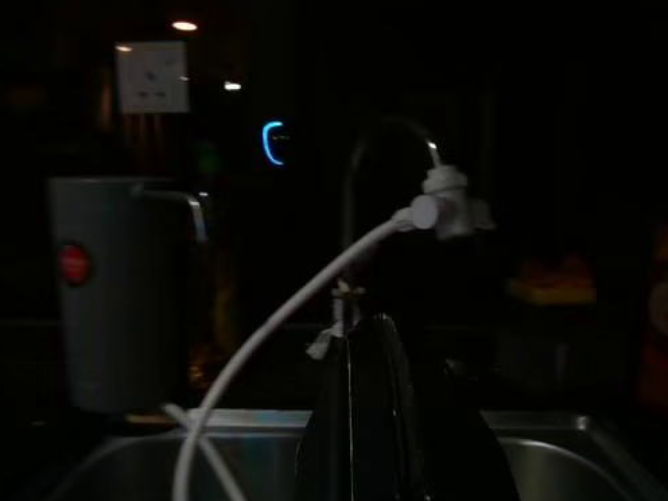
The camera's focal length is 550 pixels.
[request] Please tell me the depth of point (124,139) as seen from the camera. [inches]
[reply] Estimated at 26.0 inches.
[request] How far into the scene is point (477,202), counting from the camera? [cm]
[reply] The camera is 48.2 centimetres from point (477,202).
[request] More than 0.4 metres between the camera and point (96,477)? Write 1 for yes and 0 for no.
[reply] 1
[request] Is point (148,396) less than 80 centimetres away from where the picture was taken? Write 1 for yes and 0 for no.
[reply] 1
